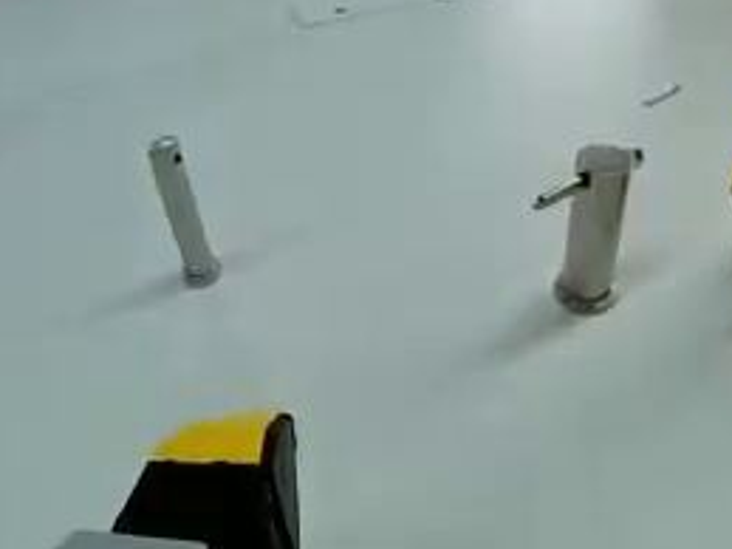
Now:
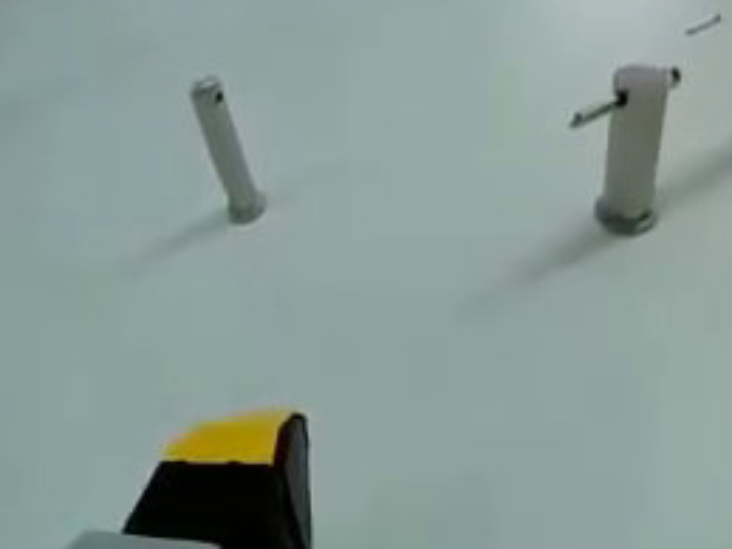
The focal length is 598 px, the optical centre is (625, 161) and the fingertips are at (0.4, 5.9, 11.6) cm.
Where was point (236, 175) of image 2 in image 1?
[192, 238]
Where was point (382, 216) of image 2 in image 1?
[340, 288]
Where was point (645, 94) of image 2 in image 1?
[608, 176]
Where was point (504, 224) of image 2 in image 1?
[463, 301]
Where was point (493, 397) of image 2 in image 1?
[455, 476]
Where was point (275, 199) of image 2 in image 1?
[232, 264]
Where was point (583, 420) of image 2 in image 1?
[547, 501]
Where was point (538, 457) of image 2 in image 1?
[503, 536]
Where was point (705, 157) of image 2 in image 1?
[663, 235]
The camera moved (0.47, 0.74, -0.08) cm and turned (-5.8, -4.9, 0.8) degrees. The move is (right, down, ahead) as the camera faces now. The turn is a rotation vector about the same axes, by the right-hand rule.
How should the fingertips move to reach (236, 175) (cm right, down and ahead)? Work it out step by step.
Same point in image 1: (192, 238)
Lens distortion: too large to triangulate
Estimated depth ≈ 20.7 cm
Right of the camera ≈ -15.9 cm
Down from the camera ≈ 0.5 cm
Offset = (right, down, depth) − fingertips = (-15.9, 0.5, 20.7) − (0.4, 5.9, 11.6) = (-16.3, -5.4, 9.1) cm
Would closing now pinch that exact spot? no
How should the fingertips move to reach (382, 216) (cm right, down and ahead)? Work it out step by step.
Same point in image 1: (340, 288)
Lens distortion: too large to triangulate
Estimated depth ≈ 23.1 cm
Right of the camera ≈ -10.0 cm
Down from the camera ≈ 2.2 cm
Offset = (right, down, depth) − fingertips = (-10.0, 2.2, 23.1) − (0.4, 5.9, 11.6) = (-10.4, -3.7, 11.5) cm
Would closing now pinch that exact spot? no
